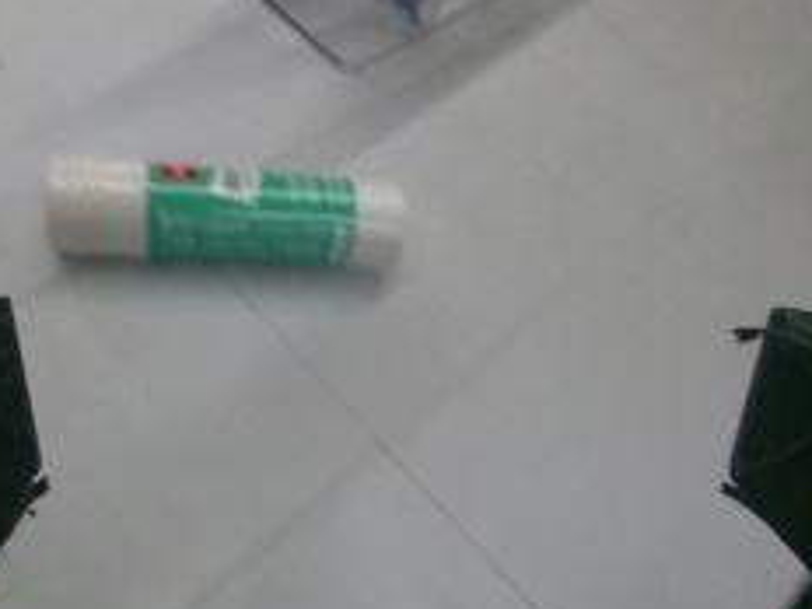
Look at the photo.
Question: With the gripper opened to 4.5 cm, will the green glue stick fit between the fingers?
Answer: yes

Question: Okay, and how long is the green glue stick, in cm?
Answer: 9.5

